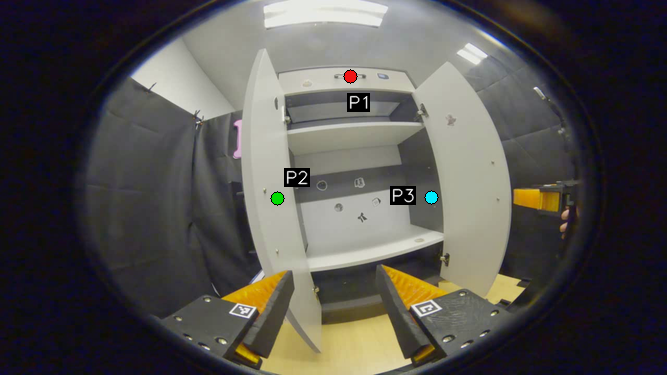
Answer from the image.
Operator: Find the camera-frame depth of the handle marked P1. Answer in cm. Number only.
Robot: 45.5
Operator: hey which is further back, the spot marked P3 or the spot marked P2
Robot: spot marked P3
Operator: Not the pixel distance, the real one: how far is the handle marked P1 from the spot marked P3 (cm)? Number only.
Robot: 59.1
